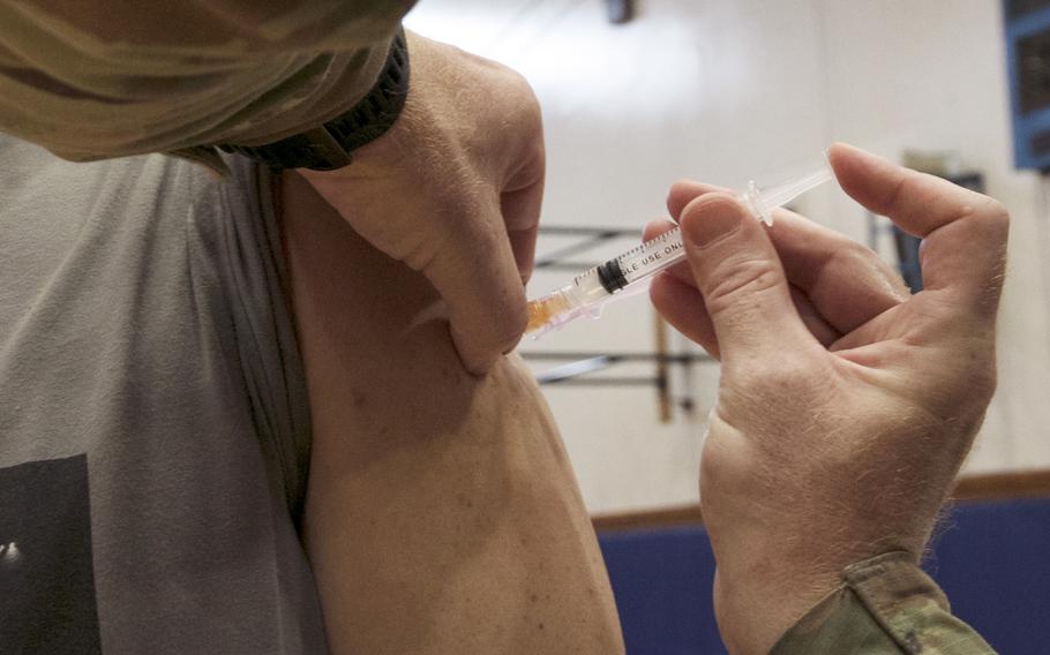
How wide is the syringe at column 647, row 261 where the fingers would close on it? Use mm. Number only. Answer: 9
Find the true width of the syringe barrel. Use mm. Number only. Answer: 9
